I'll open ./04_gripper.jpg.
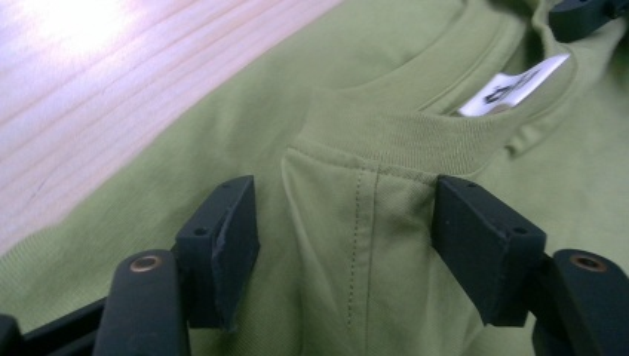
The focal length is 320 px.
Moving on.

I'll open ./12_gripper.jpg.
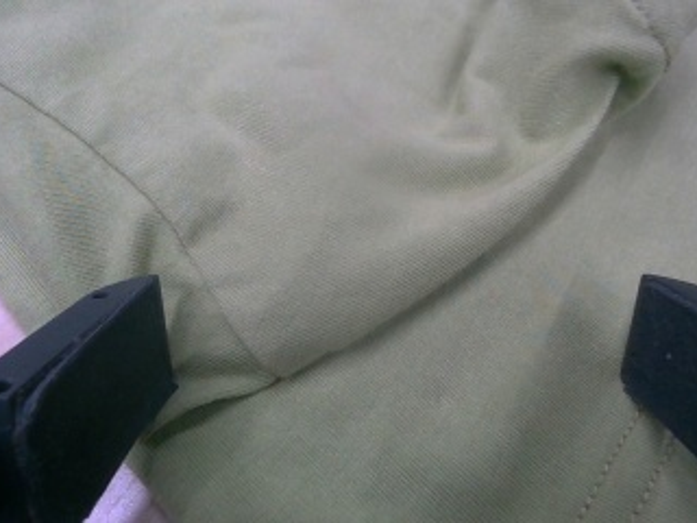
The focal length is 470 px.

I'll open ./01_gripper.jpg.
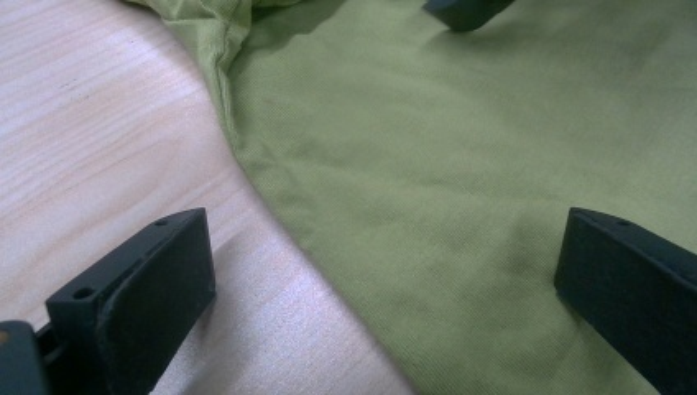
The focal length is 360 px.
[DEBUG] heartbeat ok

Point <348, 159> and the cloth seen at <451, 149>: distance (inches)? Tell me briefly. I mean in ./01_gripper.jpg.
1.3 inches

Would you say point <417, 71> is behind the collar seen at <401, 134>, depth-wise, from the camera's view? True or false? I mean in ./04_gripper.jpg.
true

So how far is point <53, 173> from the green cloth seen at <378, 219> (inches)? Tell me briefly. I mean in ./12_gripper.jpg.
It comes to 3.1 inches.

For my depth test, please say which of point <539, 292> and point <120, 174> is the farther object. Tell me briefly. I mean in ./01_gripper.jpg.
point <120, 174>

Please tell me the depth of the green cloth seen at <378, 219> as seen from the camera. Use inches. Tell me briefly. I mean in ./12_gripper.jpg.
Somewhere near 4.5 inches.

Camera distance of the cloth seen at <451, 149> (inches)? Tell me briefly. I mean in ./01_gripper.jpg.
Roughly 4.6 inches.

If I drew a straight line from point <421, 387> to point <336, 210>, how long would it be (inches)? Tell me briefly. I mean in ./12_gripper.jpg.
That's roughly 1.8 inches.

